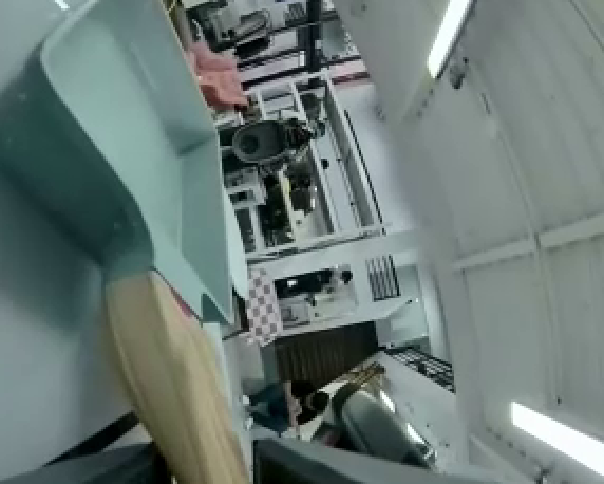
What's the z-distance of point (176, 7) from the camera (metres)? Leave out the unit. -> 4.2
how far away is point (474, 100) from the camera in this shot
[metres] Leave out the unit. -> 2.8
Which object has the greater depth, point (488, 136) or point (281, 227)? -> point (281, 227)
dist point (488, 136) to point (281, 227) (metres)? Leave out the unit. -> 2.2
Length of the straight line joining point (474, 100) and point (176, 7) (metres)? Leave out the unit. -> 4.4
